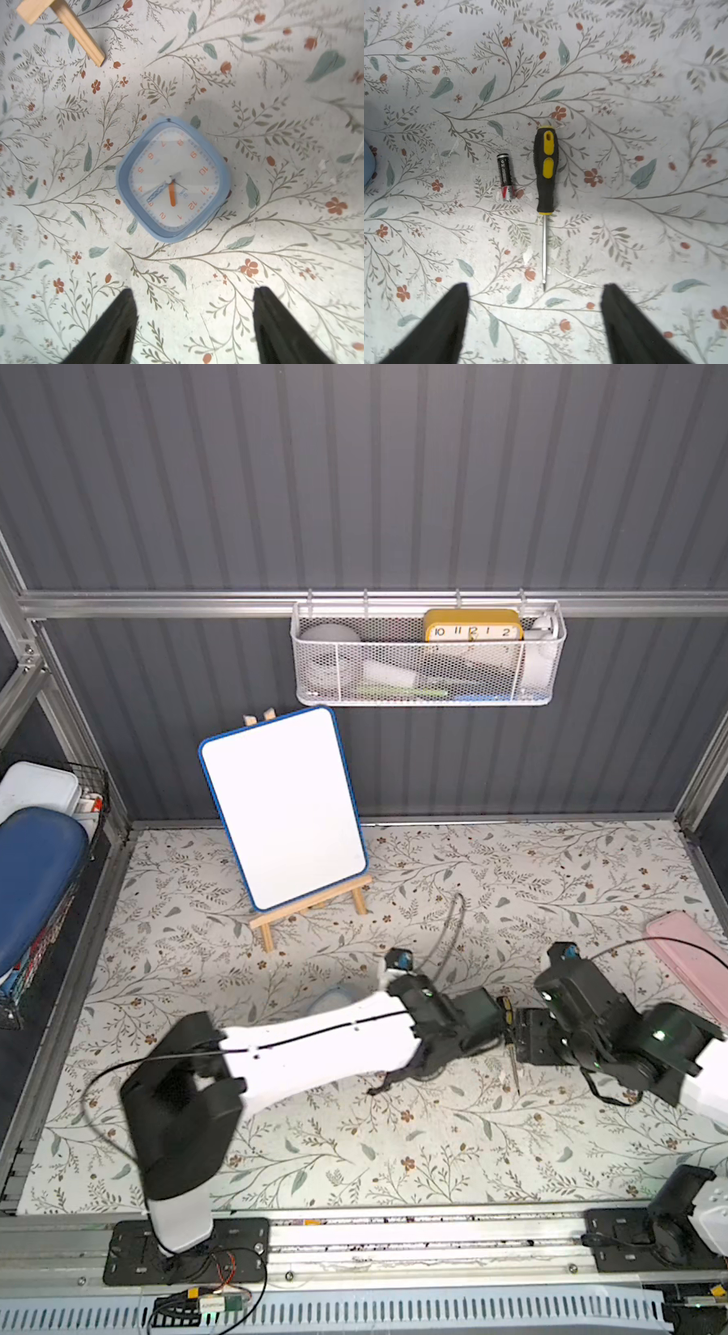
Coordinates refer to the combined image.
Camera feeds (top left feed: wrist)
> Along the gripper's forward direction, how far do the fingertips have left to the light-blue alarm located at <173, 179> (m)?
The light-blue alarm located at <173, 179>: 0.125 metres.
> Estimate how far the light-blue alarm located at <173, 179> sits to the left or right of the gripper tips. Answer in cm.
Around 1.9 centimetres left.
